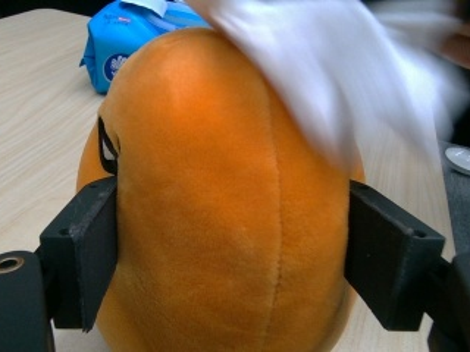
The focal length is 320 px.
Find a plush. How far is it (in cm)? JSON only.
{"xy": [228, 283], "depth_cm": 7.2}
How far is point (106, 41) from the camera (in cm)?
28.7
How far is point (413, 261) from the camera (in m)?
0.068
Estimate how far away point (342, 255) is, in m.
0.081
